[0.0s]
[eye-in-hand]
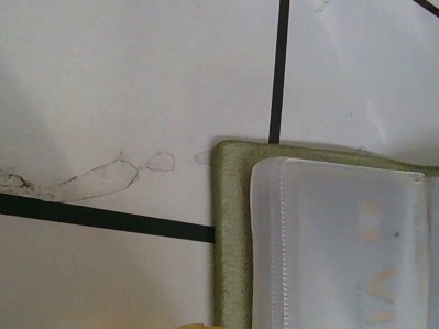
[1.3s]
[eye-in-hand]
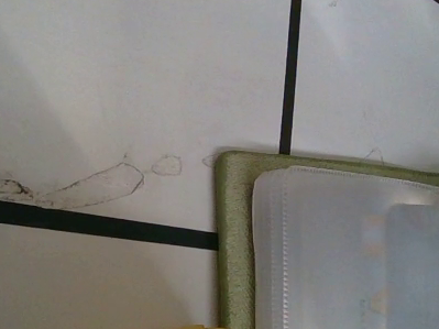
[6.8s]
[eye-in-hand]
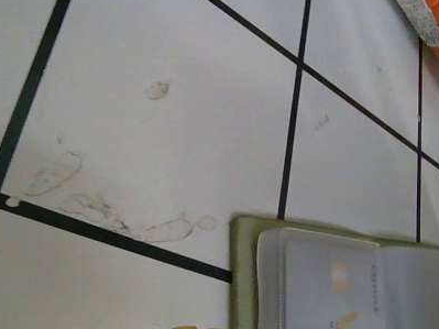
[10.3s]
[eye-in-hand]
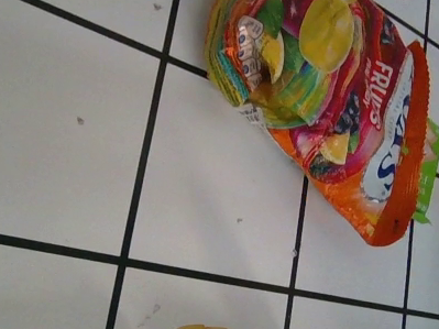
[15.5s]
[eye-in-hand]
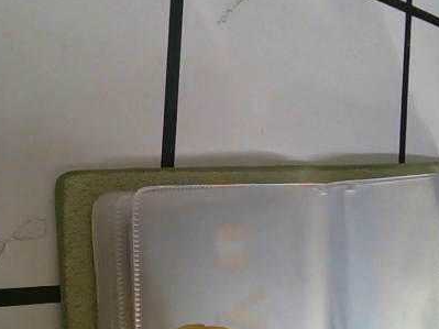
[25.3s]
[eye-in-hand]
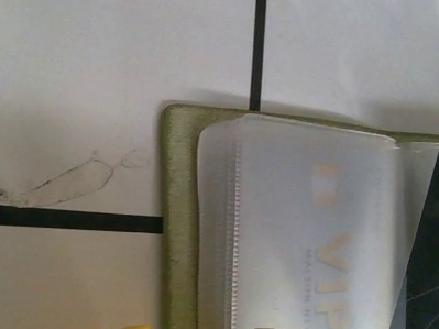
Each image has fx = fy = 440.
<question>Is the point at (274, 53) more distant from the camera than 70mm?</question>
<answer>yep</answer>
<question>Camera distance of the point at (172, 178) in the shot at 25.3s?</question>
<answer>Roughly 100mm.</answer>
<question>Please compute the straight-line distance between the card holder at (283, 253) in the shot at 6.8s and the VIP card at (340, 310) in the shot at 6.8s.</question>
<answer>Estimated: 33mm.</answer>
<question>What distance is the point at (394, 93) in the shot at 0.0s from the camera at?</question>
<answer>Roughly 156mm.</answer>
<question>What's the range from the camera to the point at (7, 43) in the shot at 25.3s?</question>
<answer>Around 85mm.</answer>
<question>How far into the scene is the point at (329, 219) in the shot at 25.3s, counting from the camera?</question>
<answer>It's 118mm away.</answer>
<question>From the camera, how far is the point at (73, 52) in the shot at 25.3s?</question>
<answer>I'd estimate 93mm.</answer>
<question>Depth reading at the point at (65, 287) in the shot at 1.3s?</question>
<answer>It's roughly 78mm from the lens.</answer>
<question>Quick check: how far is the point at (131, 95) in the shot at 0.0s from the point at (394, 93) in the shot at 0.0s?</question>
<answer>I'd say 100mm.</answer>
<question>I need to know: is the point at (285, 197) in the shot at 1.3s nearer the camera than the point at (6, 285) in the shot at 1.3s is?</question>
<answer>nope</answer>
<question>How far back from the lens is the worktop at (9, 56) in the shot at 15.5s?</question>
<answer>Depth: 93mm.</answer>
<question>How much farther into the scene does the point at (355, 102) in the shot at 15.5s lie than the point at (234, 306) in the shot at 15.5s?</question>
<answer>44mm behind.</answer>
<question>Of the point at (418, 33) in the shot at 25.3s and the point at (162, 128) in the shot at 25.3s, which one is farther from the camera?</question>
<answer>That's the point at (418, 33) in the shot at 25.3s.</answer>
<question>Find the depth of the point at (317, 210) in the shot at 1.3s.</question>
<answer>It's about 105mm away.</answer>
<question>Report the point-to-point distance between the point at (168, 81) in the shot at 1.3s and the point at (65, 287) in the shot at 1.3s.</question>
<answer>48mm</answer>
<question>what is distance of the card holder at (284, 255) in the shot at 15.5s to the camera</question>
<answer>About 119mm.</answer>
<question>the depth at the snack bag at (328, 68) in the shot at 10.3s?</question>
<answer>It's about 207mm away.</answer>
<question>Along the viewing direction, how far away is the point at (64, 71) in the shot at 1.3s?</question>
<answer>It's about 84mm away.</answer>
